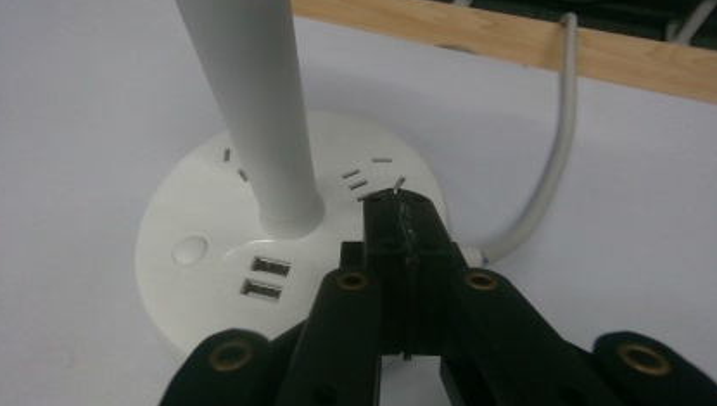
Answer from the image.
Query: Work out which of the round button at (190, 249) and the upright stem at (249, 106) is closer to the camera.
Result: the upright stem
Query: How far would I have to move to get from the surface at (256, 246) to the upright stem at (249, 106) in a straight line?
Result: roughly 2.3 inches
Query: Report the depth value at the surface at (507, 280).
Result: roughly 2.9 inches
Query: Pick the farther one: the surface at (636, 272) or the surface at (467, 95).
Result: the surface at (467, 95)
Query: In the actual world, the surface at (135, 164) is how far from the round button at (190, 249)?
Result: roughly 3.7 inches
